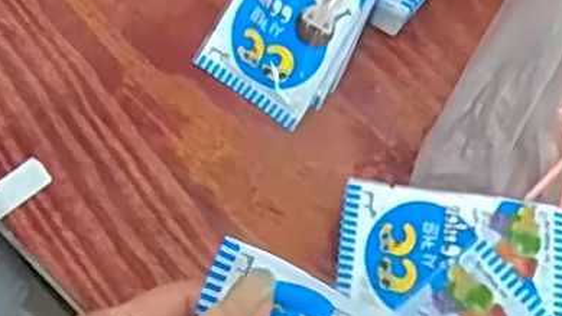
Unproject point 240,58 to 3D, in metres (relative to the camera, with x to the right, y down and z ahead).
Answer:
(-0.021, -0.052, 0.444)

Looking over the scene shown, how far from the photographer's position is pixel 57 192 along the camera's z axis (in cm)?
42.9

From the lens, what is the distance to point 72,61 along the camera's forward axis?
18.05 inches

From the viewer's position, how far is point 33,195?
42.7cm

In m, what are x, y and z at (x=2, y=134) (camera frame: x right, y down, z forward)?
(-0.144, -0.012, 0.439)

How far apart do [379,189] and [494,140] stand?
65 mm

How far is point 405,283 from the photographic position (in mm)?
386

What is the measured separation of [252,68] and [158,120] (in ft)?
0.184

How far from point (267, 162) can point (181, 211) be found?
0.050 m

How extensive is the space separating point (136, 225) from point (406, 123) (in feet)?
0.484

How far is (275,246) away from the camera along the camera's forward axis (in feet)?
1.364

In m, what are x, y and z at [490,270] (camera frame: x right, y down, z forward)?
(0.095, 0.051, 0.383)

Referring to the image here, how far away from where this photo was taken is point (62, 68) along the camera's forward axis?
0.456m

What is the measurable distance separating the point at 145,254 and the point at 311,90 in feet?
0.387

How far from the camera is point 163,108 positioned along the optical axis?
1.464 feet

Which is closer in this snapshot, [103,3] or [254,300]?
[254,300]

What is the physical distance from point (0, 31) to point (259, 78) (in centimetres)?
14.8

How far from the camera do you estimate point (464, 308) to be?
379 millimetres

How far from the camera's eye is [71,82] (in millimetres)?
453
